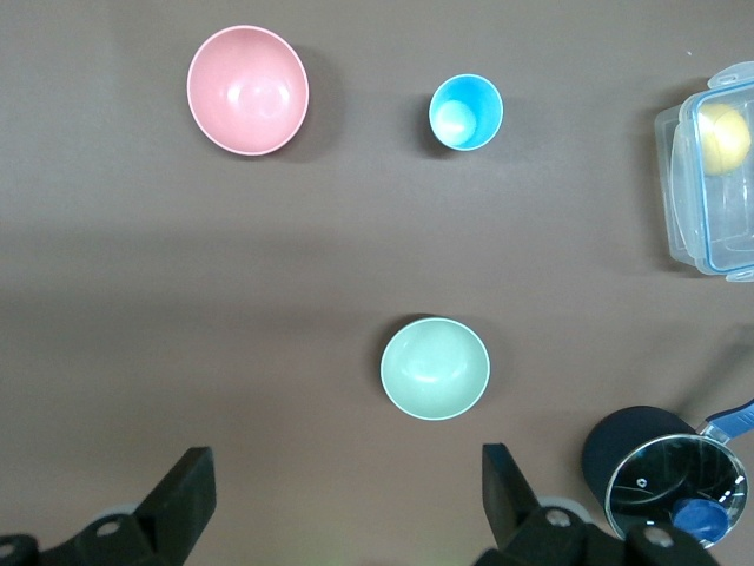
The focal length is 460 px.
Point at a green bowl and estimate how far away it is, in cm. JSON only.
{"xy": [436, 360], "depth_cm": 61.1}
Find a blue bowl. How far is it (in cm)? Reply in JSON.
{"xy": [467, 103], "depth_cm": 53.7}
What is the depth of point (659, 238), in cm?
57.4
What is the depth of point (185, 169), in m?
0.568
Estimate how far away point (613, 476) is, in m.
0.555
